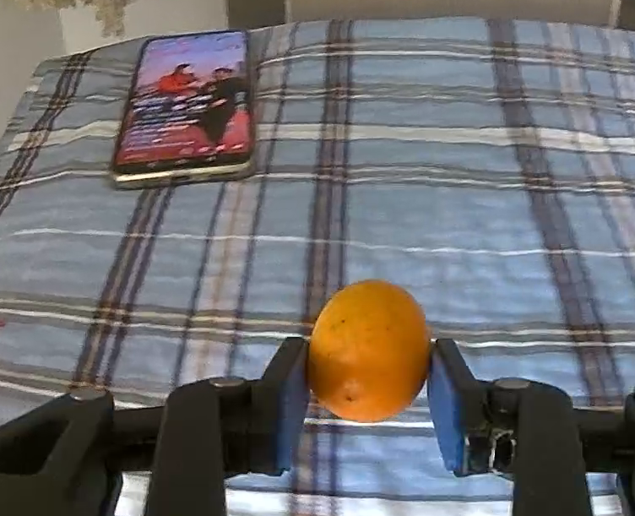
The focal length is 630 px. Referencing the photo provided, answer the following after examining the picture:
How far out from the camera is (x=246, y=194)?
305 mm

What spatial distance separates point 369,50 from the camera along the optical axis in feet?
1.274

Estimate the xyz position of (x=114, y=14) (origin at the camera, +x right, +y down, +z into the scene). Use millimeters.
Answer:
(-147, -169, 408)

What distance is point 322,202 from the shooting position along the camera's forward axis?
29.9 cm

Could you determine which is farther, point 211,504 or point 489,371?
point 489,371

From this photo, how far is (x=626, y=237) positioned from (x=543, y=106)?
114 millimetres

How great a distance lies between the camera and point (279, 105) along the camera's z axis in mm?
369

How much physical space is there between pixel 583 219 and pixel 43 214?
10.55 inches

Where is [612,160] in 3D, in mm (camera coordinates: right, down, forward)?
(163, -52, 319)

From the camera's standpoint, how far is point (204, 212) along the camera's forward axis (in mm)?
296

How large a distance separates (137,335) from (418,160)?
0.549 feet

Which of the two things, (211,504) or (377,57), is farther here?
(377,57)

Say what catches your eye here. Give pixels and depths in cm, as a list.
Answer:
- orange fruit (368,350): 13.9 cm

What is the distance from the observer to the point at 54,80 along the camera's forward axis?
1.322ft

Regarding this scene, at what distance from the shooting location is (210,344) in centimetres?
24.0

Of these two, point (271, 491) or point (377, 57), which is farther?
point (377, 57)

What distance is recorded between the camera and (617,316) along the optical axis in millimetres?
240

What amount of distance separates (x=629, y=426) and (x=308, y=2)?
487 mm
